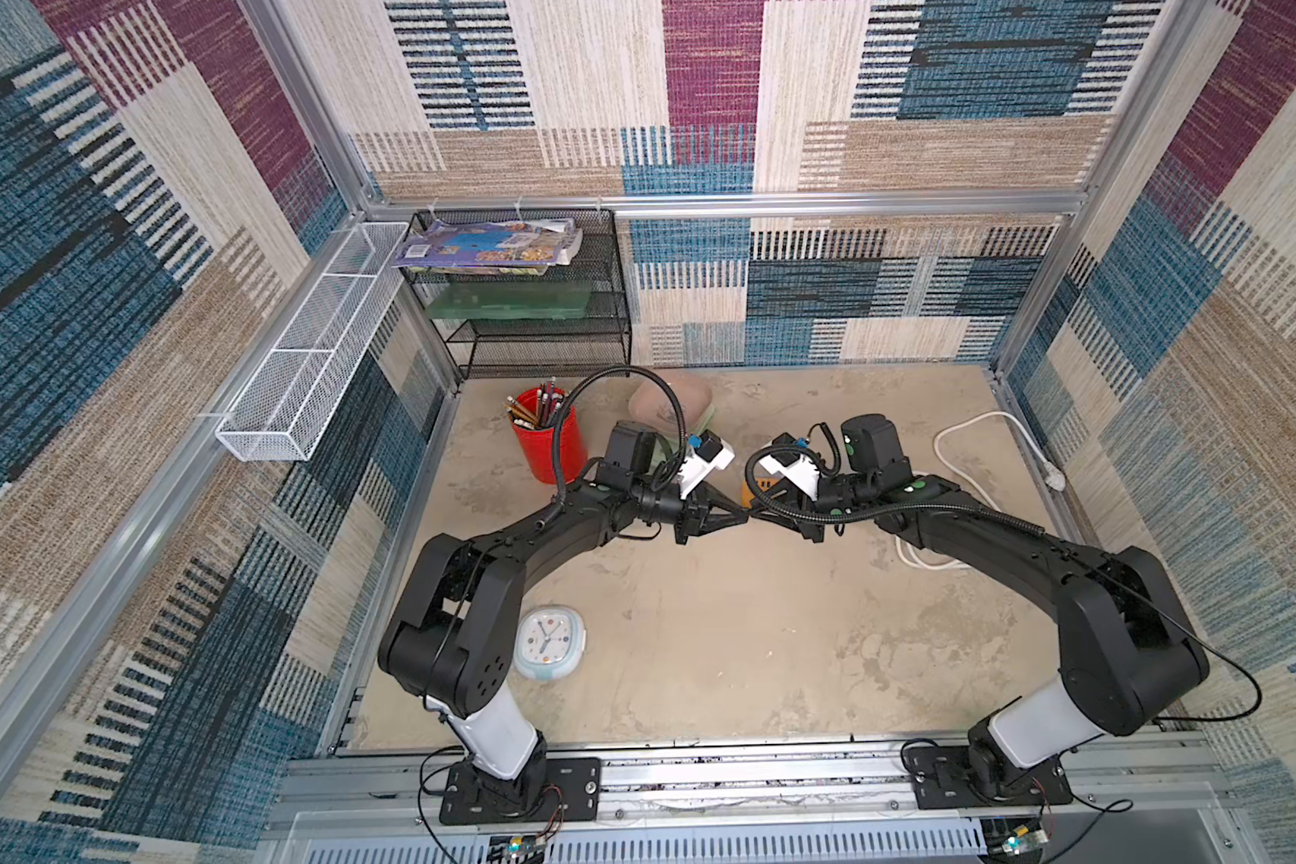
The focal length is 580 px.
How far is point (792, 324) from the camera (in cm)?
119.5
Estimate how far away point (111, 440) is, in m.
0.550
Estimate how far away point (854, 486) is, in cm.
75.3
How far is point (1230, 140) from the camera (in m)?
0.719
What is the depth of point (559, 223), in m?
0.923
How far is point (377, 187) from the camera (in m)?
0.937
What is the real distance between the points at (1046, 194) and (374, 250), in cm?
111.5
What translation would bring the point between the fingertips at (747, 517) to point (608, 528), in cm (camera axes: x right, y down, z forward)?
-17.4, -1.0, -14.1
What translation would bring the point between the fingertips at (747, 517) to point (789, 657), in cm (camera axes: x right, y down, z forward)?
6.6, 21.6, 4.4
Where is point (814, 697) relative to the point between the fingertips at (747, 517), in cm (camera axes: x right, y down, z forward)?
9.6, 25.8, 0.5
